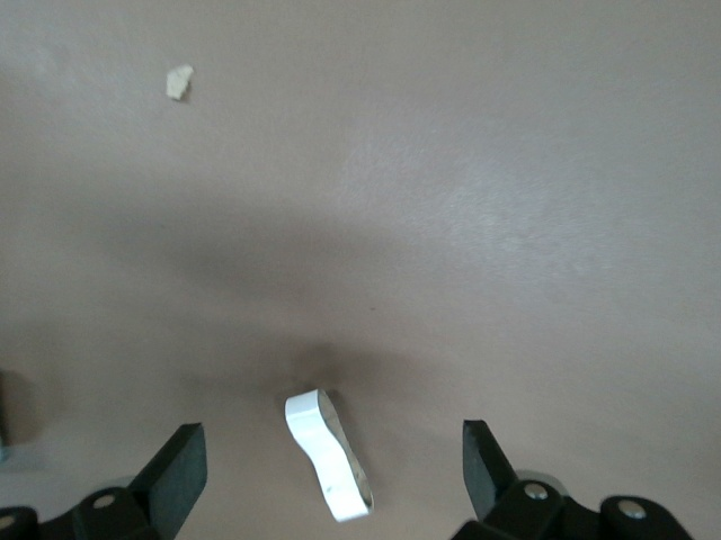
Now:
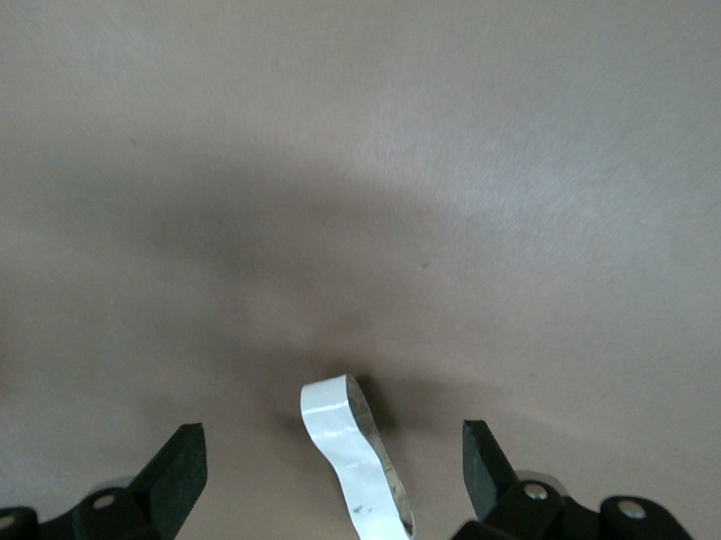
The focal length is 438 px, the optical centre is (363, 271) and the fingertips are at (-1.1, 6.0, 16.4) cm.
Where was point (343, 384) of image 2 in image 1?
[315, 397]
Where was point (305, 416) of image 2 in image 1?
[288, 420]
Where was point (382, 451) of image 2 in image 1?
[347, 446]
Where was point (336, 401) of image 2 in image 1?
[311, 408]
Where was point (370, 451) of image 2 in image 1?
[337, 446]
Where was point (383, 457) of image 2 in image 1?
[348, 450]
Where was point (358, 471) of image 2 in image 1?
[329, 461]
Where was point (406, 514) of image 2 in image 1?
[366, 494]
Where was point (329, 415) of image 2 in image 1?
[306, 419]
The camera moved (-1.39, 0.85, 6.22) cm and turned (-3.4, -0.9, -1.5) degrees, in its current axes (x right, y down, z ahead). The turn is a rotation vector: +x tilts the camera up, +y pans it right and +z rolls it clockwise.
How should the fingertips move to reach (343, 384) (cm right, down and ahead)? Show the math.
In image 1: (315, 397)
Lens distortion: small
Without the rotation = (315, 397) rotated by (3.4, 0.9, 1.5) degrees = (320, 368)
Parallax in x = 320 - 343 = -23 px
Pixels from centre = 320 - 363 = -43 px
Depth = (focal length × move right - pixels from centre × move ahead) / parallax = (438 × (-1.39) - (-43) × 6.22) / (-23) = (-608.82 - (-267.46)) / (-23) = -341.36 / (-23) = 14.8 cm
Right of the camera = (x - centre x) × depth / focal length = (343 - 363) × 14.8 / 438 = -0.7 cm
Down from the camera = (y - centre y) × depth / focal length = (384 - 271) × 14.8 / 438 = 3.8 cm
From the fingertips = (right, down, depth) - fingertips = (-0.7, 3.8, 14.8) - (-1.1, 6.0, 16.4) = (0.4, -2.2, -1.6) cm
Between the fingers? no
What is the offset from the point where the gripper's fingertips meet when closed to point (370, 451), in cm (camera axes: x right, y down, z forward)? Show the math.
In image 1: (337, 446)
Lens distortion: small
Without the rotation = (337, 446) rotated by (3.4, 0.9, 1.5) degrees = (340, 416)
Parallax in y = 416 - 451 = -35 px
Pixels from centre = 416 - 271 = 145 px
Depth = (focal length × move down - pixels from centre × move ahead) / parallax = (438 × 0.85 - 145 × 6.22) / (-35) = (372.3 - 901.9) / (-35) = -529.6 / (-35) = 15.1 cm
Right of the camera = (x - centre x) × depth / focal length = (370 - 363) × 15.1 / 438 = 0.2 cm
Down from the camera = (y - centre y) × depth / focal length = (451 - 271) × 15.1 / 438 = 6.2 cm
From the fingertips = (right, down, depth) - fingertips = (0.2, 6.2, 15.1) - (-1.1, 6.0, 16.4) = (1.3, 0.2, -1.3) cm
Between the fingers? yes
